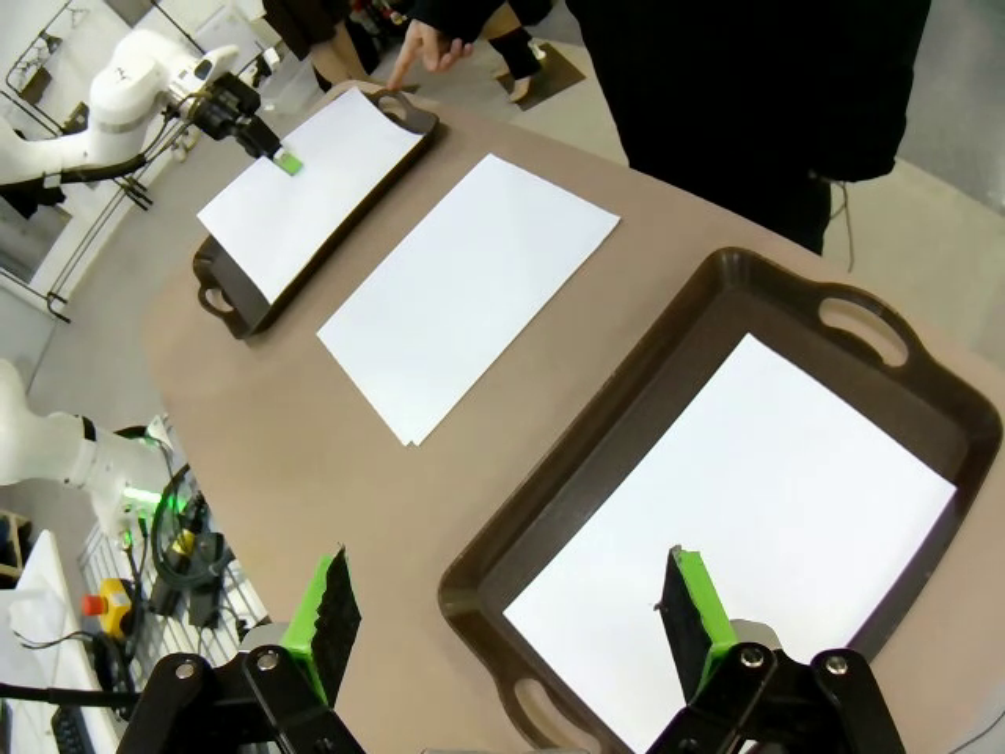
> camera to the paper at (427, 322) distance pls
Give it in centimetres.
57.9 centimetres
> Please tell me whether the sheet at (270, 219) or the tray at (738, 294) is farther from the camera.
the sheet
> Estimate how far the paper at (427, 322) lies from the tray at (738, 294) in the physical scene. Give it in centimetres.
30.7 centimetres
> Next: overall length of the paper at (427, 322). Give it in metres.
0.301 metres
